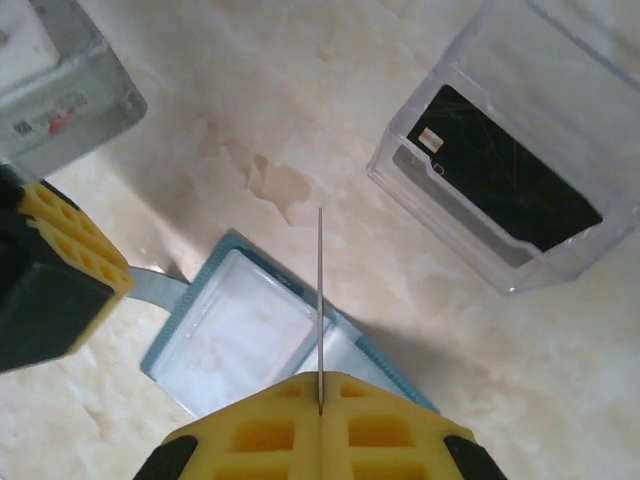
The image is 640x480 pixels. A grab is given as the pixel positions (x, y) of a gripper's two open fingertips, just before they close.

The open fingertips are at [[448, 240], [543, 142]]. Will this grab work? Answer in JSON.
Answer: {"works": true}

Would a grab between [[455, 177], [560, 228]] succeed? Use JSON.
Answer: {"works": false, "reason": "too_narrow"}

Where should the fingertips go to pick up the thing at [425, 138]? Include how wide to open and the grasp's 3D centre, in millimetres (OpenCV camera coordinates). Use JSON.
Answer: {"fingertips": [[421, 206], [516, 128]], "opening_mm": 57, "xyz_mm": [71, -36, 189]}

